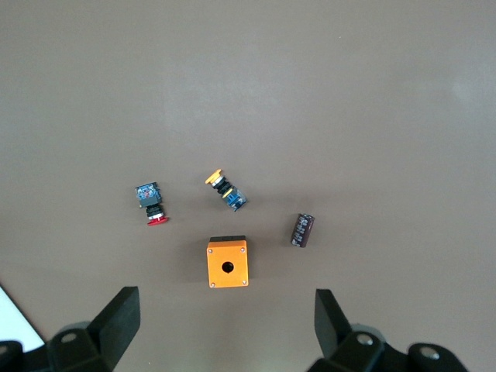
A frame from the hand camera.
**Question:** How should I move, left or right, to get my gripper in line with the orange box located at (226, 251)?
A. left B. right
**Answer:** A

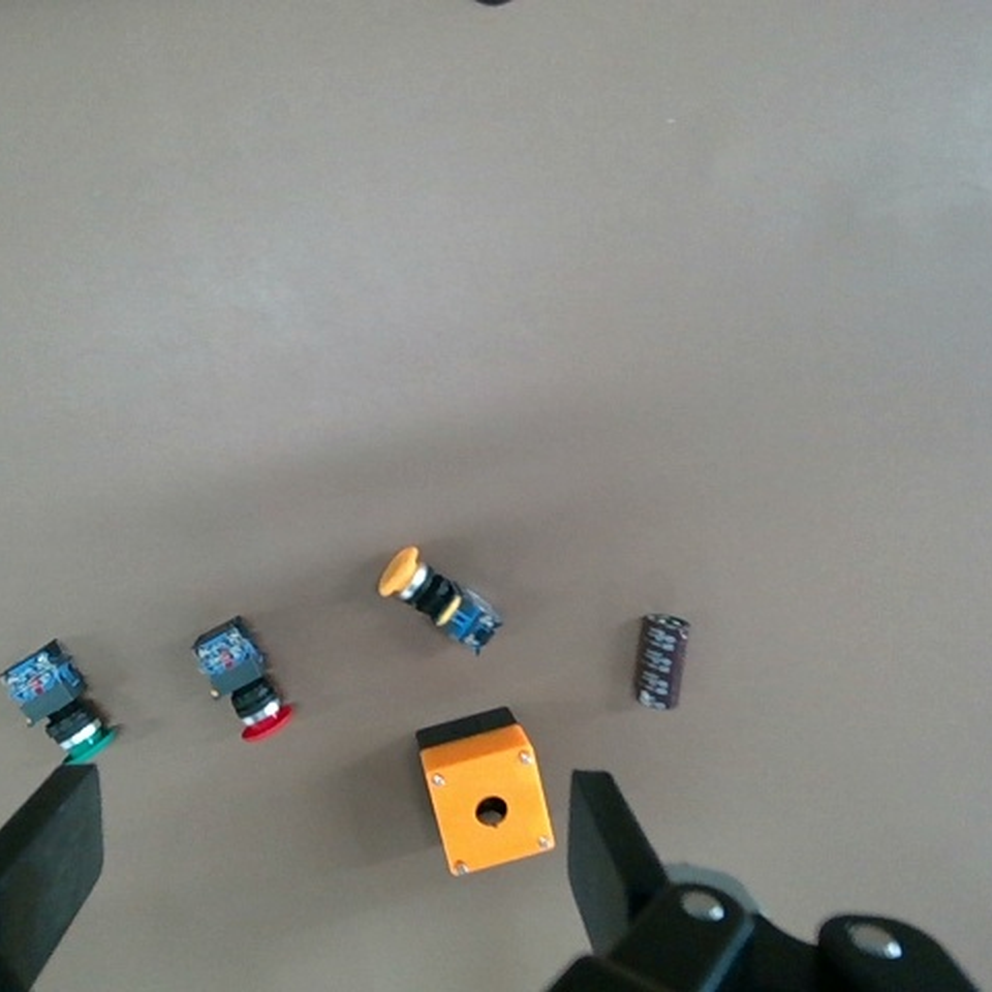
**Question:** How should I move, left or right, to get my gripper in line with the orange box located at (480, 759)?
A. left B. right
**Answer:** B

